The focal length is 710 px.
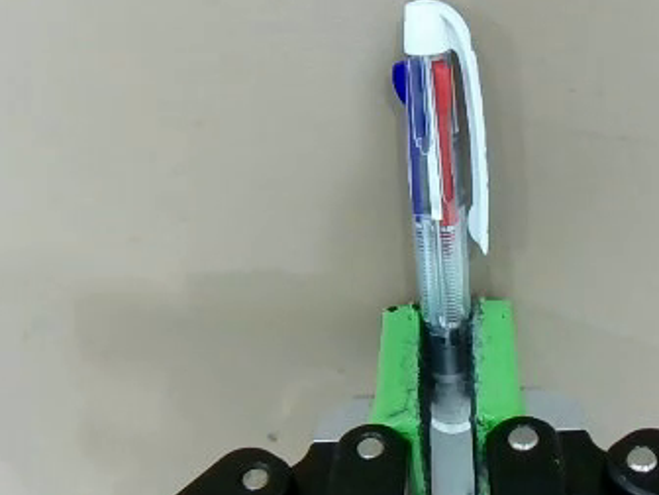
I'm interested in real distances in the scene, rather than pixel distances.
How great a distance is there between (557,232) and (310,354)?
63 millimetres

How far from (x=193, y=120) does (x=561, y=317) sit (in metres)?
0.088

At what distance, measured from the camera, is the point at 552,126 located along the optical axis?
126mm

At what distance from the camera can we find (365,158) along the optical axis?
13.6 centimetres

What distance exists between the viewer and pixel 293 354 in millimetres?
165

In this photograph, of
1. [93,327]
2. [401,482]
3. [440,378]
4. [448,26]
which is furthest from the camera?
[93,327]

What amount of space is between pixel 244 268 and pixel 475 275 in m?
0.050

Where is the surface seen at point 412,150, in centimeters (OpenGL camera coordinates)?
(1.5, 1.7, -12.6)

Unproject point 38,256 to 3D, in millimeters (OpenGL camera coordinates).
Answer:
(-71, -3, -163)

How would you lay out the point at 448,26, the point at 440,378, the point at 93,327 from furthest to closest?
1. the point at 93,327
2. the point at 440,378
3. the point at 448,26

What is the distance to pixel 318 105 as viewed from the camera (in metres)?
0.132

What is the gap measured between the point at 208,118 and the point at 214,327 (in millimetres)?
52

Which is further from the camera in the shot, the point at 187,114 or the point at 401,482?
the point at 187,114

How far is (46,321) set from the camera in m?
0.174

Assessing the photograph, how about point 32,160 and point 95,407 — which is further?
point 95,407

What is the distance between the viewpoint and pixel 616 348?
151 millimetres

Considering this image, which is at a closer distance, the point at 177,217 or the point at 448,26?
the point at 448,26

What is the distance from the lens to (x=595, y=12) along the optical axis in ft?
0.373

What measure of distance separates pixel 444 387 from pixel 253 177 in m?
0.057

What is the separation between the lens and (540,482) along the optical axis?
0.093 m

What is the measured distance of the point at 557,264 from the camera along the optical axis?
5.57 inches

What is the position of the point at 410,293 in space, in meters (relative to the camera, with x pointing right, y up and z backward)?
(0.017, -0.010, -0.151)

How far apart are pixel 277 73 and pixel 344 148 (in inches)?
0.76
